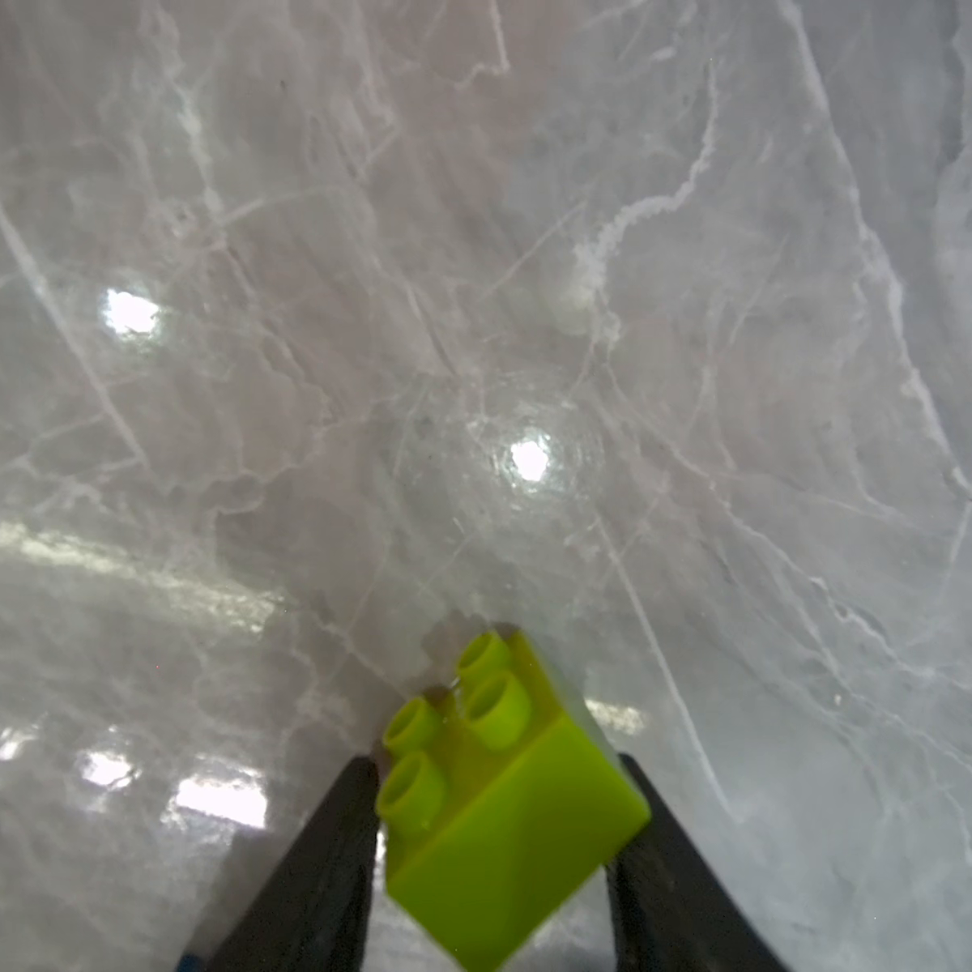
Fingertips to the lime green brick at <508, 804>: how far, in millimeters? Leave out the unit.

24

